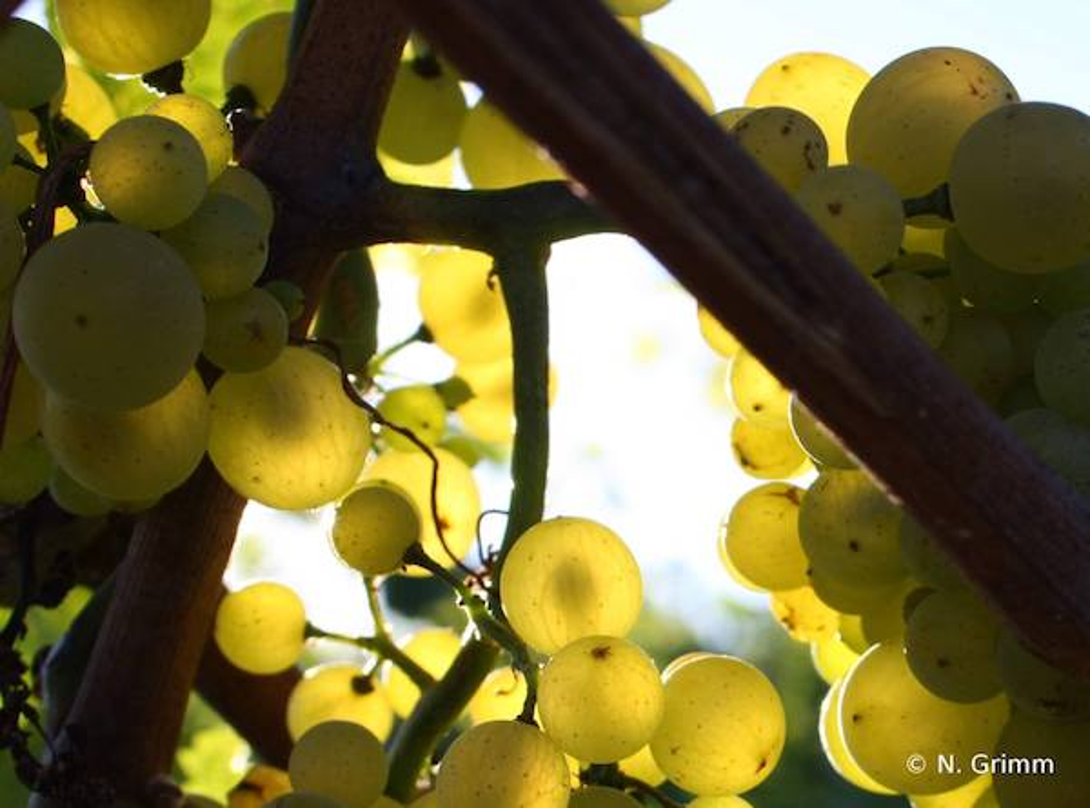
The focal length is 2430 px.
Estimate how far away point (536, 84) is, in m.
0.147
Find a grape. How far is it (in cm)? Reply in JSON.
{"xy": [108, 316], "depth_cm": 19.5}
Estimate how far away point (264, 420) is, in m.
0.227
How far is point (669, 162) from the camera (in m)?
0.151
